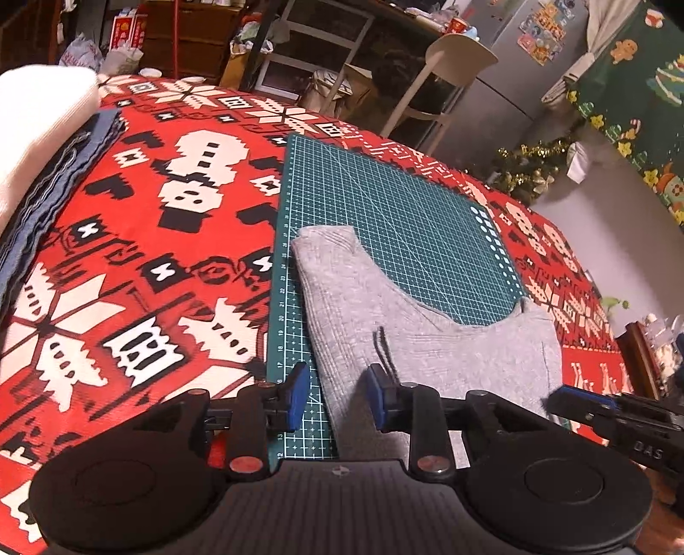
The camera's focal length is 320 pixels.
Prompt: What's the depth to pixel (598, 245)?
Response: approx. 105.6 cm

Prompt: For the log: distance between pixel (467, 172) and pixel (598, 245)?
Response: approx. 83.2 cm

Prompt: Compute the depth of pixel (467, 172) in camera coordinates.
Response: approx. 158.2 cm

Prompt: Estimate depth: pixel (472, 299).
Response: approx. 28.4 cm

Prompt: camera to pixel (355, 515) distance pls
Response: approx. 4.6 cm

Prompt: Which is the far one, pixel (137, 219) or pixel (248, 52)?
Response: pixel (248, 52)

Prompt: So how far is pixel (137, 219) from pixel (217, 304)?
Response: approx. 8.9 cm

